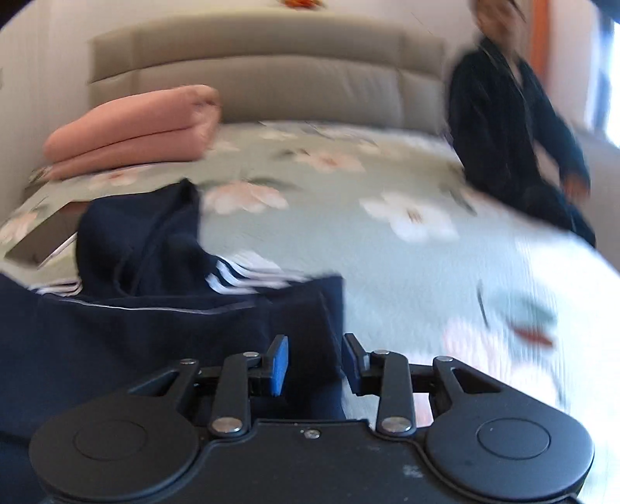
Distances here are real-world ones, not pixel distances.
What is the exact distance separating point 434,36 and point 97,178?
1689mm

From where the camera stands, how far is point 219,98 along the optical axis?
43.52 inches

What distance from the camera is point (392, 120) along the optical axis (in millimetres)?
1293

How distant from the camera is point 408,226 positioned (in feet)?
1.627

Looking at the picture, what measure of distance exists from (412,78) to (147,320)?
156.1 centimetres

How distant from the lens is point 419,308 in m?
0.326

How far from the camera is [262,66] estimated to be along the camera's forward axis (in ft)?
3.509

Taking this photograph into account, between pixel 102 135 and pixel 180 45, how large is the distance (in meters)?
0.688

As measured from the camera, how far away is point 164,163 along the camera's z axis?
0.739 meters

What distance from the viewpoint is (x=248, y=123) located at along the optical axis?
120.2 centimetres

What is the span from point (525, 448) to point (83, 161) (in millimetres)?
1070

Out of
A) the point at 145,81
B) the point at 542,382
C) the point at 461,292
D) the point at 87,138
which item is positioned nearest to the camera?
the point at 542,382

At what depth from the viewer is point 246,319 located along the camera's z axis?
0.228 metres

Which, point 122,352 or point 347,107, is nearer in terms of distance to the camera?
point 122,352

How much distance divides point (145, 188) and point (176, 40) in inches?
38.26

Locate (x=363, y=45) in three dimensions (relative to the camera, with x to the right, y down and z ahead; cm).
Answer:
(25.5, -108.4, 108.3)

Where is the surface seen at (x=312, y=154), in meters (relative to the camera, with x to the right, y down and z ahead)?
(0.004, -0.342, 0.823)

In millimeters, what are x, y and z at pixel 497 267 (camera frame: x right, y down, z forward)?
(316, -2, 417)

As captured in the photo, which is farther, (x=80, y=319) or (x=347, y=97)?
(x=347, y=97)

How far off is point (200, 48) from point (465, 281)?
55.26 inches

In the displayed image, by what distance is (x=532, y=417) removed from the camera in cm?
4.8

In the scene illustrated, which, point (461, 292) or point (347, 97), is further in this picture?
point (347, 97)

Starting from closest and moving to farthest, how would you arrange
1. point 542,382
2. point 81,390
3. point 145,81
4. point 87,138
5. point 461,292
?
point 81,390
point 542,382
point 461,292
point 87,138
point 145,81
